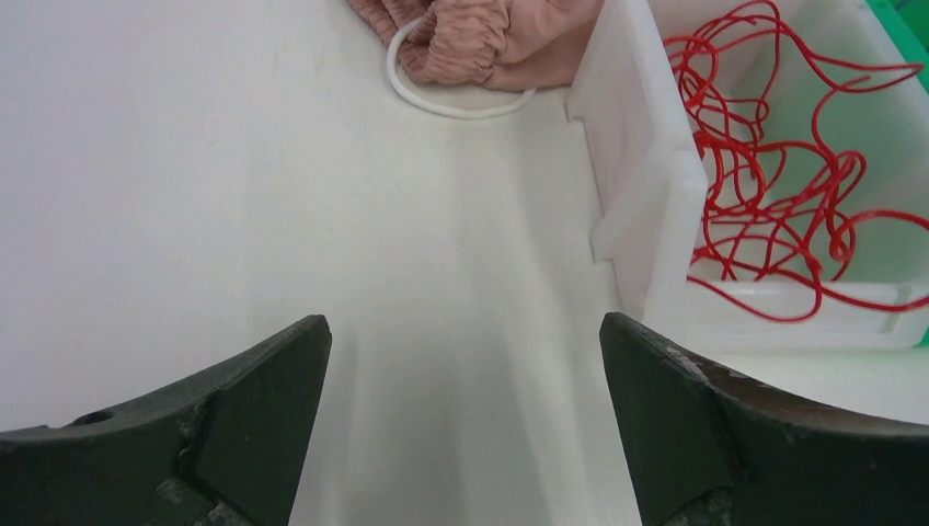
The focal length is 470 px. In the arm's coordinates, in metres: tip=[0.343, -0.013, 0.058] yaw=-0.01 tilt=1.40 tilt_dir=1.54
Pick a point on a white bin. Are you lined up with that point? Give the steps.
White bin: pixel (623, 99)
Spot straight below the gripper: (456, 372)
Error right in the image ≈ 0.070 m
Error up in the image ≈ 0.107 m
Image right, in the arm's axes = (cos(yaw), sin(yaw)) = (cos(-0.01), sin(-0.01)) = (1.000, -0.010)
Image up, in the arm's axes = (-sin(yaw), cos(yaw)) = (0.010, 1.000)
Move = error right * image right + error up * image up = 0.070 * (1.000, -0.010) + 0.107 * (0.010, 1.000) = (0.071, 0.106) m
Target = tip + move = (0.343, -0.013) + (0.071, 0.106) = (0.414, 0.093) m
Distance to move = sqrt(0.071^2 + 0.106^2) = 0.128 m
Lined up (within 0.02 m)? 0.128 >= 0.02, so no
